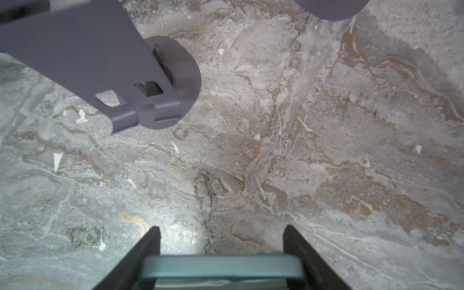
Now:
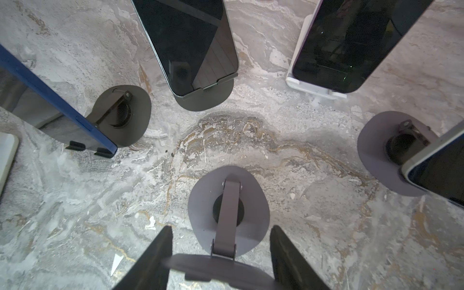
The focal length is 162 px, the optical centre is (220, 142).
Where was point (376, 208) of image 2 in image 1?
[306, 41]
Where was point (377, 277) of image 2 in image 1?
[307, 105]
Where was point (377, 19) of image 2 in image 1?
out of view
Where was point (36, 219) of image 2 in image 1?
out of view
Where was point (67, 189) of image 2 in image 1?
out of view
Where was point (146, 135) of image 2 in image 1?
hidden
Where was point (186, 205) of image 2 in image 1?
hidden
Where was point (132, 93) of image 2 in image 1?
out of view
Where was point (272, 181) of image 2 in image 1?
[198, 42]
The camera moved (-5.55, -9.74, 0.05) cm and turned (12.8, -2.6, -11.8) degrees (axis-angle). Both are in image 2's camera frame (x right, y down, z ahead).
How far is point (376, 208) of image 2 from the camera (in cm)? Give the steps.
Match in image 1: (306, 41)
Lens distortion: small, but non-square pixels can throw off triangulation
Estimated depth: about 16.3 cm
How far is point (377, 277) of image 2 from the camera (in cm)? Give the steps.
Match in image 1: (307, 105)
Lens distortion: small, but non-square pixels can throw off triangulation
Estimated depth: about 14.9 cm
